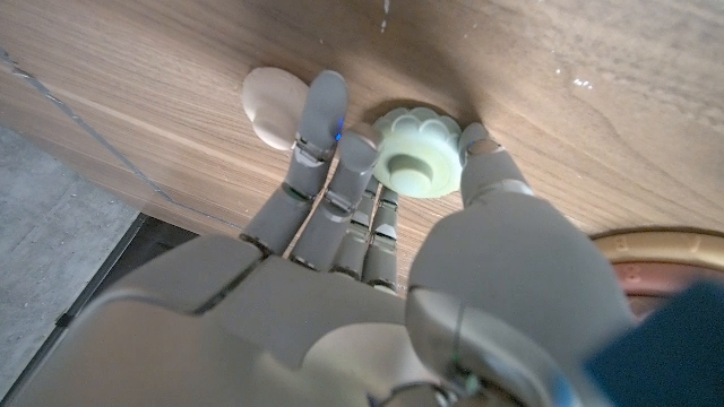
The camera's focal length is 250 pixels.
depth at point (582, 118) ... 113 mm
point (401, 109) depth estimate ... 126 mm
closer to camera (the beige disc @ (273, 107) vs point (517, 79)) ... point (517, 79)
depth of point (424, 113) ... 123 mm
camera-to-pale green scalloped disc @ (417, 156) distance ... 128 mm
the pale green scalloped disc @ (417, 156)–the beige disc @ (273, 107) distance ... 83 mm
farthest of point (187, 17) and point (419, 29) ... point (187, 17)
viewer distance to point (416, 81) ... 122 mm
